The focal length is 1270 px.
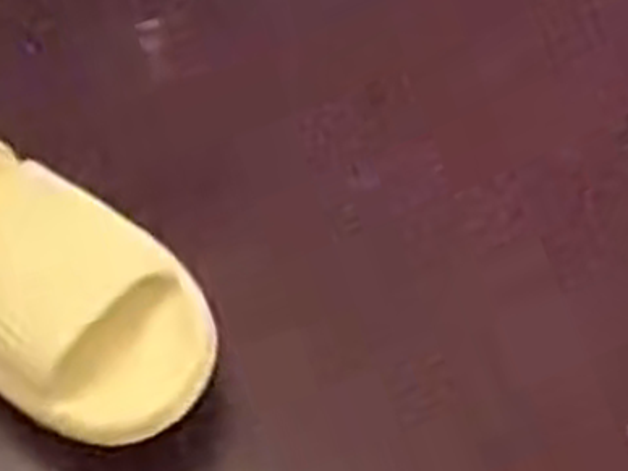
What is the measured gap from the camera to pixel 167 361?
1.962 ft

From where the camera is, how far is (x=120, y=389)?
1.918ft

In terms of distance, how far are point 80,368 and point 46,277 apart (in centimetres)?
4.6

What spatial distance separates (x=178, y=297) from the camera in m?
0.616

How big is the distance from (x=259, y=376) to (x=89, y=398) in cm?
12.0

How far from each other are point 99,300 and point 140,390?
0.048 metres

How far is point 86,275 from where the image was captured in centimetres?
60.2

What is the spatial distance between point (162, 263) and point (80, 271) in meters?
0.044

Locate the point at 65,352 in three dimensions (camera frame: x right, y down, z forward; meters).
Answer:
(-0.115, 0.054, 0.579)

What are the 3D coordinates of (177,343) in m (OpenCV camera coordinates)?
(-0.066, 0.052, 0.604)

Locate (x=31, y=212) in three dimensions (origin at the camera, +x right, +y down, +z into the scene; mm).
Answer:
(-137, -11, 606)

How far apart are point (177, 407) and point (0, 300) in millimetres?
96

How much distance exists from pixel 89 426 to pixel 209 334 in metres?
0.077

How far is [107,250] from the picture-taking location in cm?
61.6

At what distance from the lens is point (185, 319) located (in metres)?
0.612

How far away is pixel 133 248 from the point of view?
0.624 meters

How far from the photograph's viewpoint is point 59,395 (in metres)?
0.576

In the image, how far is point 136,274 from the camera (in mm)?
613
